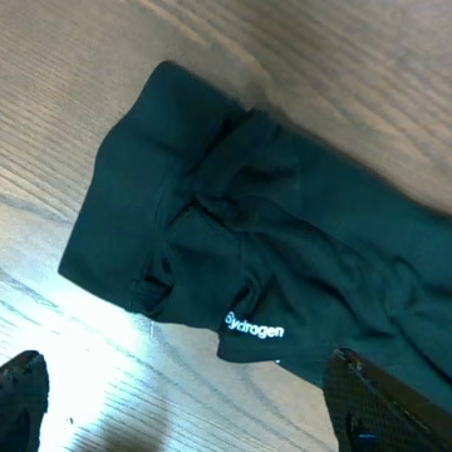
1. Say the black fabric at (241, 232) slides left. Does it end up farther from the gripper?
A) No B) Yes
A
2. Would the gripper's fingertips need to travel more than 60 centimeters in a straight line to reach the logo?
A) No B) Yes
A
3. If the gripper moves 16 centimeters forward, will its fingertips undershoot the black fabric at (241, 232)?
A) Yes B) No
A
